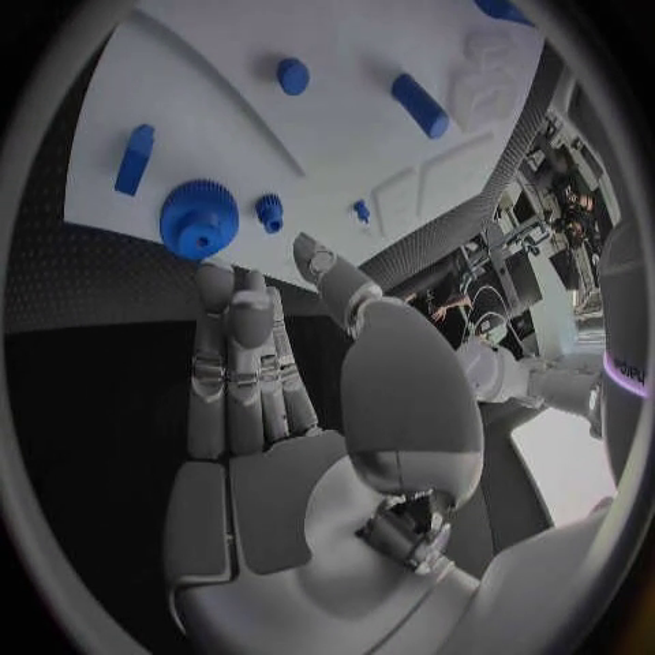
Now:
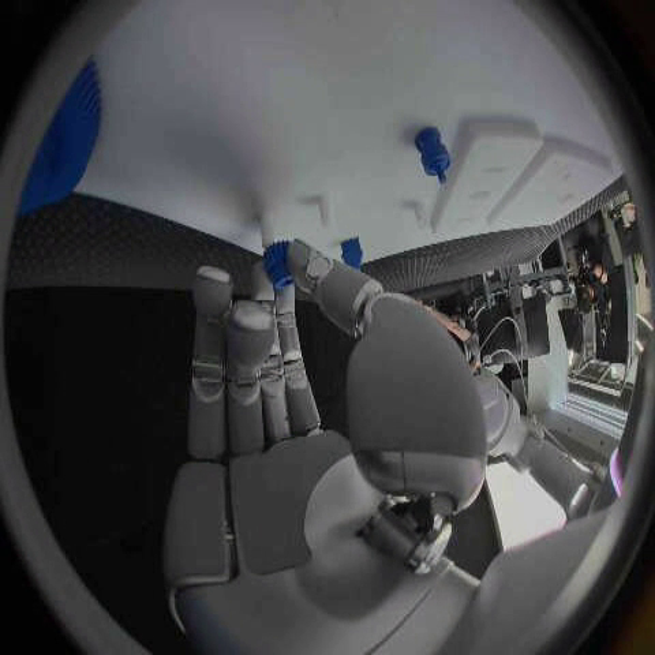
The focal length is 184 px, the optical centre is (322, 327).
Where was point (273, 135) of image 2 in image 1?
[296, 226]
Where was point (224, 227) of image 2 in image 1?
[270, 268]
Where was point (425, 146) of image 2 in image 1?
[357, 210]
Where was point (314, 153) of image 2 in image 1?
[312, 228]
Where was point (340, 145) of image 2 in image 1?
[322, 222]
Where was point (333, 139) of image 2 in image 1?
[319, 221]
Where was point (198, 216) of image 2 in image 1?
[259, 265]
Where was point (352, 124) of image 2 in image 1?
[326, 214]
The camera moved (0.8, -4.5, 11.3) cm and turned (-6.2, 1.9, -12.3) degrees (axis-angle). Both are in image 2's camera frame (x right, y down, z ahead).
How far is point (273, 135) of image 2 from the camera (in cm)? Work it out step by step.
Match in image 1: (296, 226)
Lens distortion: too large to triangulate
Depth by eye: about 5.9 cm
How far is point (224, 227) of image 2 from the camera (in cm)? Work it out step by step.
Match in image 1: (270, 268)
Lens distortion: too large to triangulate
Depth by eye: about 10.8 cm
